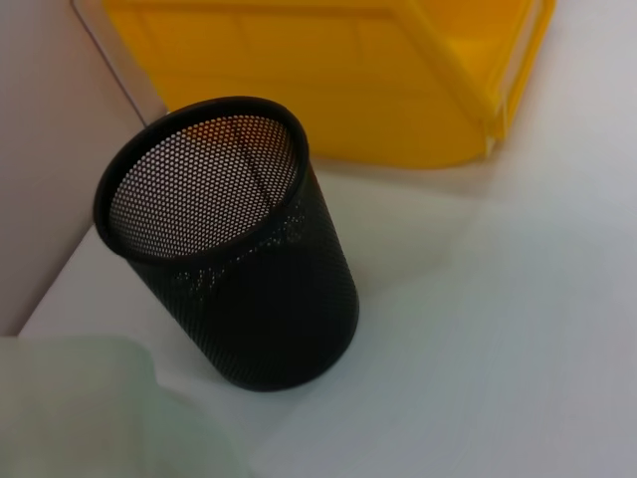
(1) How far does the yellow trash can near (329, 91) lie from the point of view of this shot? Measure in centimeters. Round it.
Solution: The camera is 30 cm from the yellow trash can near (329, 91).
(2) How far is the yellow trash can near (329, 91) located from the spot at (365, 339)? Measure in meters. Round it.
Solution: Somewhere around 0.12 m.
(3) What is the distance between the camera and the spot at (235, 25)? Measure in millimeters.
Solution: It's 290 mm away.
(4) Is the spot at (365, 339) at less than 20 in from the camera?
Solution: Yes
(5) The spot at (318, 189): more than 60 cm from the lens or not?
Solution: No
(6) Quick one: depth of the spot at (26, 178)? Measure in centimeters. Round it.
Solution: About 33 cm from the camera.
